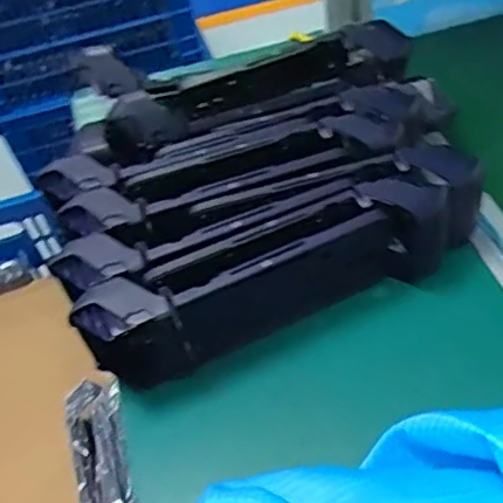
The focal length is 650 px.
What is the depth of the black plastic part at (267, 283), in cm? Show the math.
Endpoints: (84, 339), (456, 198)
Real span: about 29.3 cm
Apparent span = sqrt((456 - 84)^2 + (339 - 198)^2) = 398 px
Depth = focal length * real span / apparent span = 650 * 29.3 / 398 = 47.9 cm
